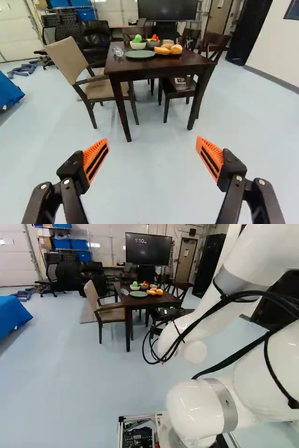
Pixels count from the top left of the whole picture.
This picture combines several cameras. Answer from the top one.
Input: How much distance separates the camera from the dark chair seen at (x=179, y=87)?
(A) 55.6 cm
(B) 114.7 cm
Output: (B) 114.7 cm
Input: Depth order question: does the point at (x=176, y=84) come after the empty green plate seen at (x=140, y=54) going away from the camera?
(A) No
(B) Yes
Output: (B) Yes
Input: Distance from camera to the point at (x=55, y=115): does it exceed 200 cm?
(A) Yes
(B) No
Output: (B) No
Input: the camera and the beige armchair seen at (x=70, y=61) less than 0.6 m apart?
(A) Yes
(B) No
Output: (B) No
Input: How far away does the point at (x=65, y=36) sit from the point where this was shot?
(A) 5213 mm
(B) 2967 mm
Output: (B) 2967 mm
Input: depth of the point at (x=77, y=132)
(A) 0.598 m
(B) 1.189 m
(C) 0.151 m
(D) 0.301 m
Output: (B) 1.189 m
